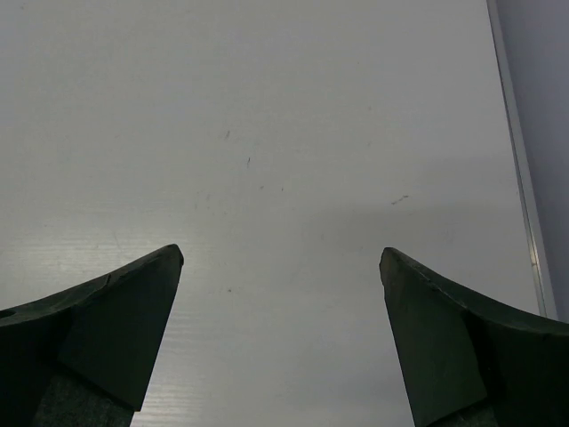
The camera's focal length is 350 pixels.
**How far are the pincers' tips from the metal strip at 516,133?**
333mm

